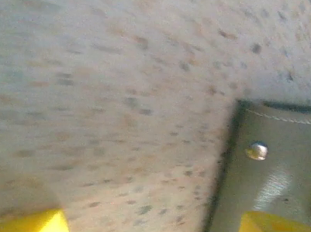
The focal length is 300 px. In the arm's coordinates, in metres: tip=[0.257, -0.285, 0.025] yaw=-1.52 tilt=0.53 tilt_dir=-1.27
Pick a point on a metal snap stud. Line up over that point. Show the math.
Metal snap stud: at (257, 152)
Where the gripper would land: (130, 199)
Gap right in the image ≈ 0.043 m
Gap up in the image ≈ 0.015 m
Image right, in the arm's axes = (cos(yaw), sin(yaw)) = (cos(-1.52), sin(-1.52)) = (0.051, -0.999)
Image up, in the arm's axes = (-sin(yaw), cos(yaw)) = (0.999, 0.051)
Move = gap right · image right + gap up · image up = 0.043 · (0.051, -0.999) + 0.015 · (0.999, 0.051) = (0.017, -0.042) m
Goal = tip + move = (0.257, -0.285) + (0.017, -0.042) = (0.274, -0.327) m
Distance to move = √(0.017² + (-0.042)²) = 0.045 m
Lined up before the move (within 0.02 m)? 0.045 ≥ 0.02, so no
